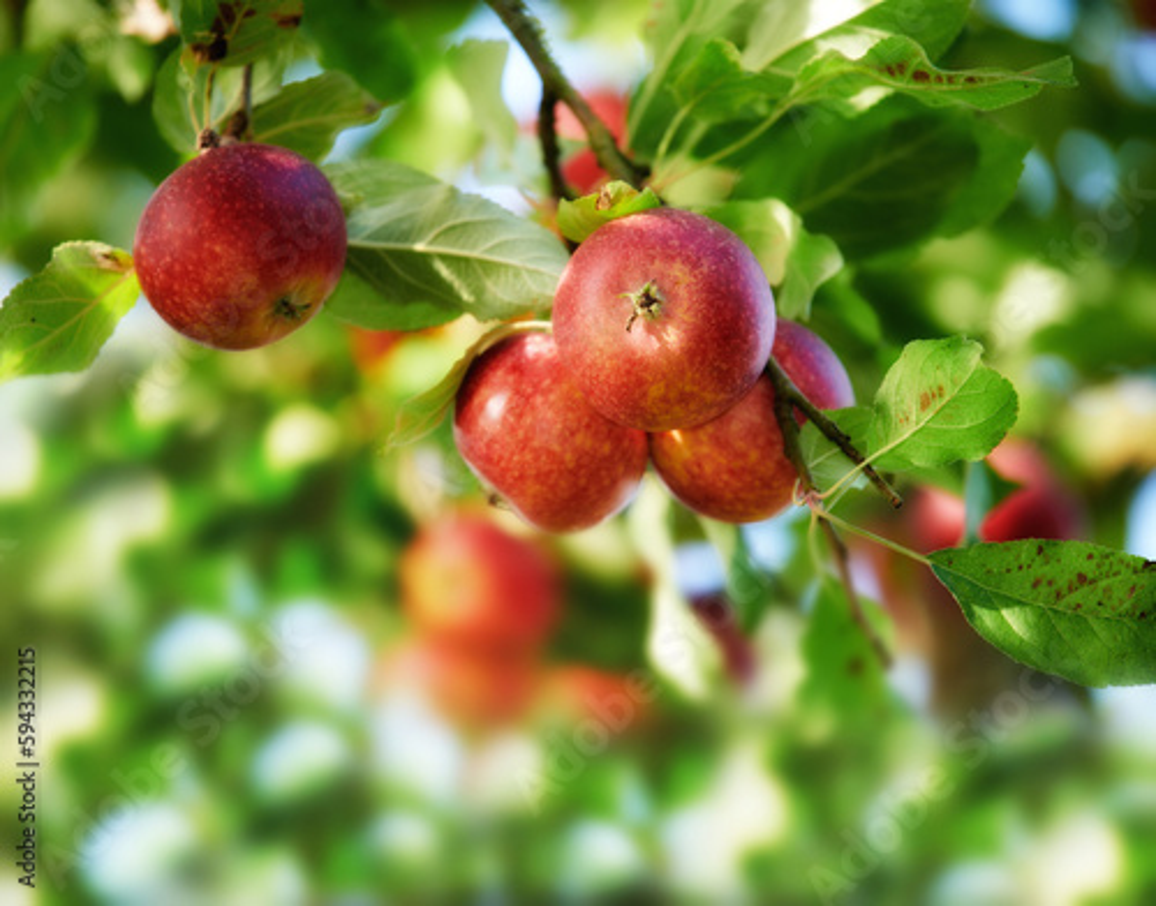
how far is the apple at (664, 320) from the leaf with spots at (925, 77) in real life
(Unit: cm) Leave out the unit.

11.1

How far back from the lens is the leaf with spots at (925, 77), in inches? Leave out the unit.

20.3

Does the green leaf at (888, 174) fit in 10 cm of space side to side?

Yes

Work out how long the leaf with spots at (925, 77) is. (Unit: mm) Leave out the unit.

85

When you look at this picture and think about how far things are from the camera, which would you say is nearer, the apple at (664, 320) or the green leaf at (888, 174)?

apple

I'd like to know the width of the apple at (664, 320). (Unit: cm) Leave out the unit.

6.7

